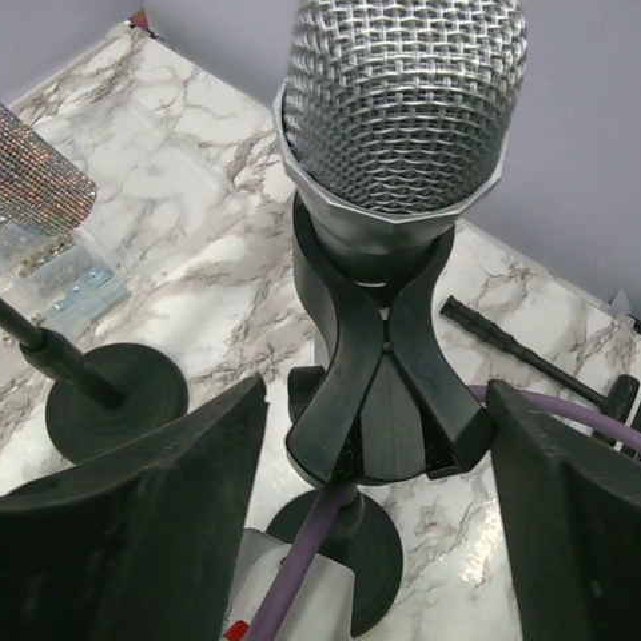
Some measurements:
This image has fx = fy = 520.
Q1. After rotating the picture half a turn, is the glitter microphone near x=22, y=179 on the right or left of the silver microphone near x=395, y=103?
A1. Right

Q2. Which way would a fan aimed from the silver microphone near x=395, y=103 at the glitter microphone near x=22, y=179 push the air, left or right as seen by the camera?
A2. Left

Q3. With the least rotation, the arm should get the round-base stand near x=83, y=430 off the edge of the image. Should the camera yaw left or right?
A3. Right

